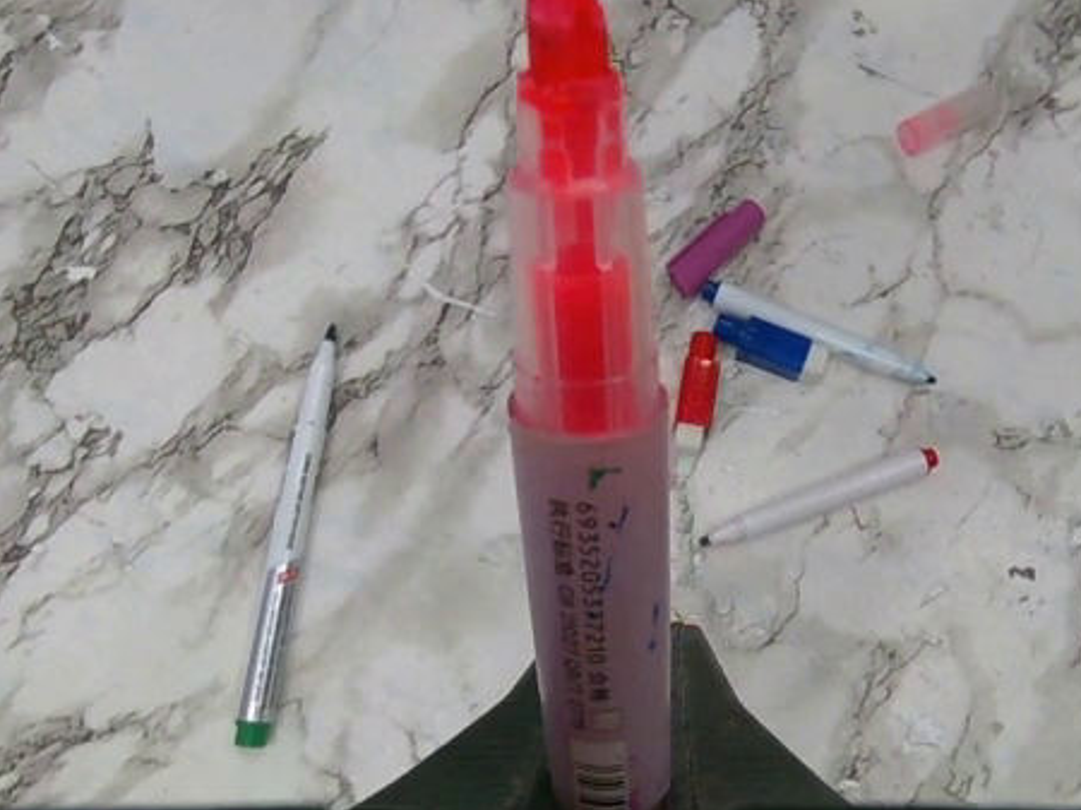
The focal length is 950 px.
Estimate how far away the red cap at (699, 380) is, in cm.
32.7
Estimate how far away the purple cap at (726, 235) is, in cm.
34.6
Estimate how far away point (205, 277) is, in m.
0.31
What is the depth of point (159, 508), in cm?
29.4
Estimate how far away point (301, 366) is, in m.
0.31
